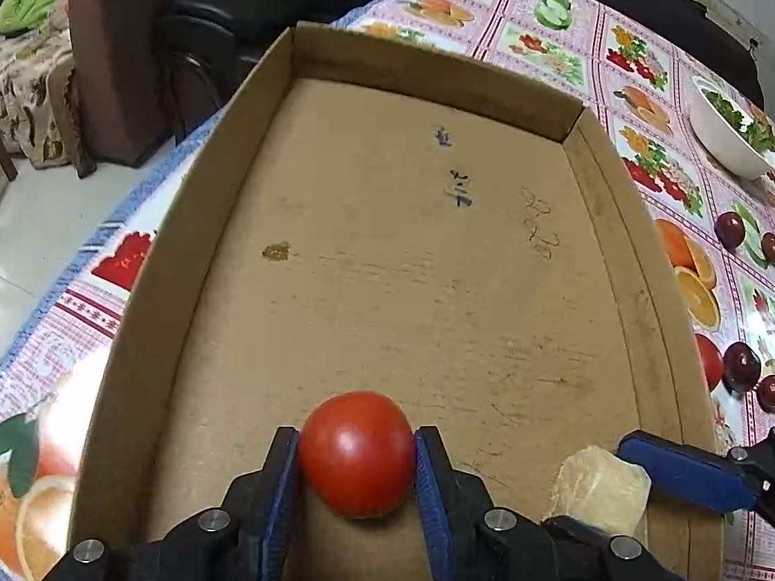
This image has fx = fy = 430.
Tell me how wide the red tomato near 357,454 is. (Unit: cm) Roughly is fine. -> 3 centimeters
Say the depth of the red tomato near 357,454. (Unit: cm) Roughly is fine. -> 10 centimeters
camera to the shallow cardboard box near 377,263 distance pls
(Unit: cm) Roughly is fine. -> 16 centimeters
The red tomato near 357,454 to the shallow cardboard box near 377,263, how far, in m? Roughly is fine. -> 0.09 meters
